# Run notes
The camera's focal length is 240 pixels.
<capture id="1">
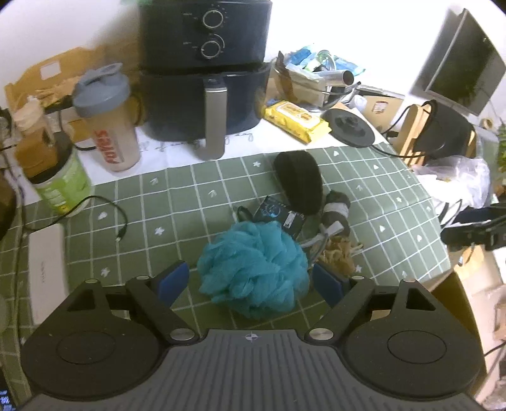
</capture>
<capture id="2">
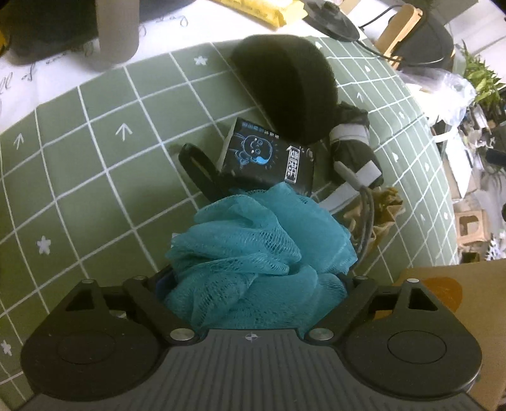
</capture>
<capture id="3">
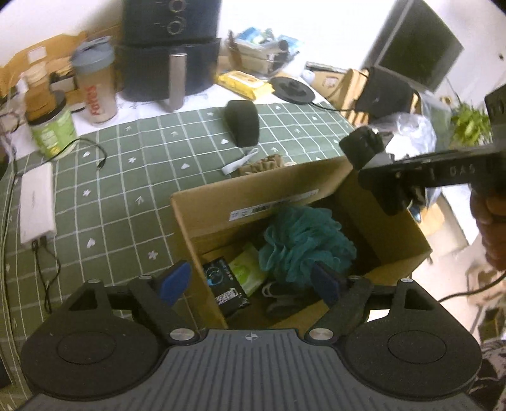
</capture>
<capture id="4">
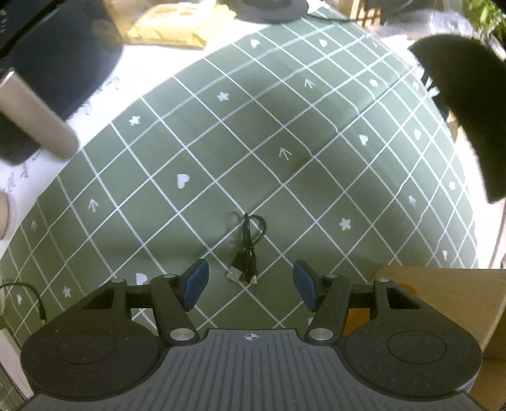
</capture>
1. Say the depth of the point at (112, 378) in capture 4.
1.5 in
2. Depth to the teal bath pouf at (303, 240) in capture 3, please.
10.2 in
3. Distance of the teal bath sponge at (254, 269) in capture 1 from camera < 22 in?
yes
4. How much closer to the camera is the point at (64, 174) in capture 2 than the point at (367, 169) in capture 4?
4.4 in
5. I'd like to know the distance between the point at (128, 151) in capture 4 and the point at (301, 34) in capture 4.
11.7 in
